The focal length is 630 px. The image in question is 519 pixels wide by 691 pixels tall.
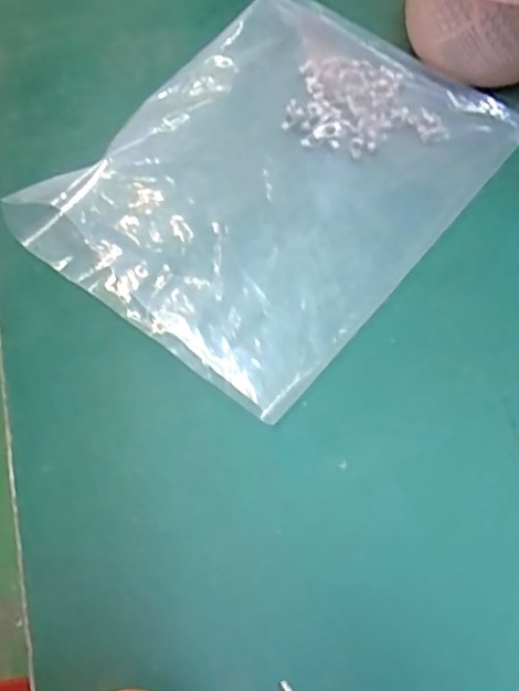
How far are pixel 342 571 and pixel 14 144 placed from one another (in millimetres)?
349

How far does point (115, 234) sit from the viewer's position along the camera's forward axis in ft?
1.267

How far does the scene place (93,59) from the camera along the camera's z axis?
0.483 metres

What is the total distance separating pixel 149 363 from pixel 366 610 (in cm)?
16.3

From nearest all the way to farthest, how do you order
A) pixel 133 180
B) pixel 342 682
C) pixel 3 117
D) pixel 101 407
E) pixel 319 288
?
pixel 342 682, pixel 101 407, pixel 319 288, pixel 133 180, pixel 3 117

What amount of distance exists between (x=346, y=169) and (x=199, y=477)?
225 mm

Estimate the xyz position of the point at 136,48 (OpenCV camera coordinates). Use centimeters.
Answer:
(-9.5, -22.9, 49.1)

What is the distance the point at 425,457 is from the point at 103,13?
1.400 feet

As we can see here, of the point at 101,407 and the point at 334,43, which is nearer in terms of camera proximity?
the point at 101,407

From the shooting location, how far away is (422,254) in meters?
0.378

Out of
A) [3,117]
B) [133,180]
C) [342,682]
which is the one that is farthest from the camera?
[3,117]

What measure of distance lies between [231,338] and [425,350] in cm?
10.7

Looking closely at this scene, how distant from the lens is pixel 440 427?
1.051ft

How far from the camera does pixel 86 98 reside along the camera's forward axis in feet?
1.502

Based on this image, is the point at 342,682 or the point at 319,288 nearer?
the point at 342,682

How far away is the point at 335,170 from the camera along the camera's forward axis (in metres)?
0.408

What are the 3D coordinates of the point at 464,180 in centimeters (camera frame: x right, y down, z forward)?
(13.2, -10.6, 41.4)

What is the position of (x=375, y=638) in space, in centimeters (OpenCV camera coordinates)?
(5.0, 12.5, 26.6)

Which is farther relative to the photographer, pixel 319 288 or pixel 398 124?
pixel 398 124

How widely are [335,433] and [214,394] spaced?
0.065m

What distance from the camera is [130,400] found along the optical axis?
0.323 m

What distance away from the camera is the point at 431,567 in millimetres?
283

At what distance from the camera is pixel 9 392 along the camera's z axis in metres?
0.329
